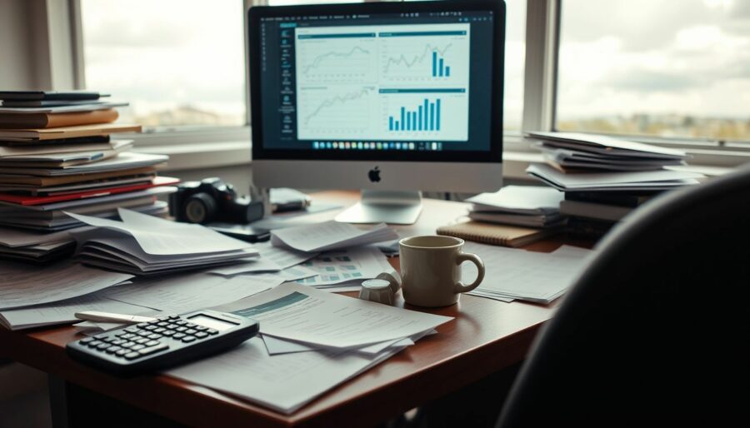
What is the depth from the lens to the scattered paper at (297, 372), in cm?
70.9
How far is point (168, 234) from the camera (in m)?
1.191
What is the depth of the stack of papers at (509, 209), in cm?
146.4
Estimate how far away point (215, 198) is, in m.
1.540
